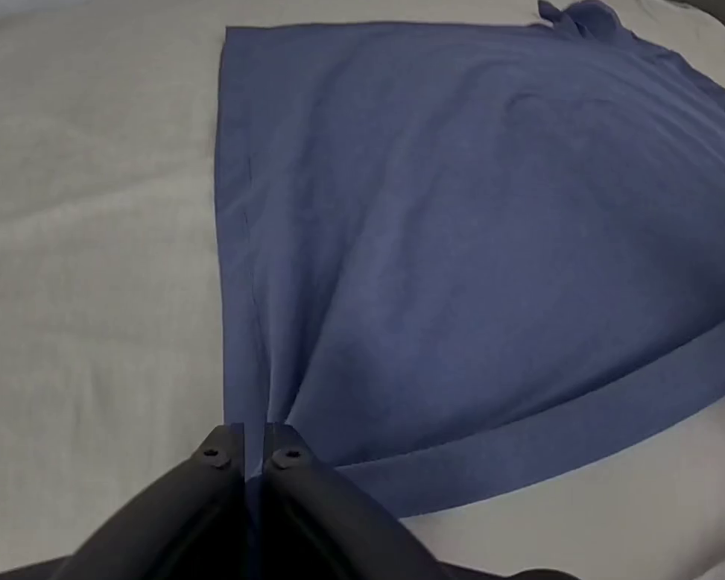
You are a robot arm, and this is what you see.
Camera-to-surface at 441,113 range (millimetres)? Roughly is fine. Spell it out.
Two hundred ninety-two millimetres.

camera to the surface at 555,235 longer than camera to the surface at 319,378?
Yes.

Based on this photo, what's the distance between the surface at 441,113 and the surface at 552,135 (millimetres)? Roughly is fine. Spell it out.
Eighty-eight millimetres.

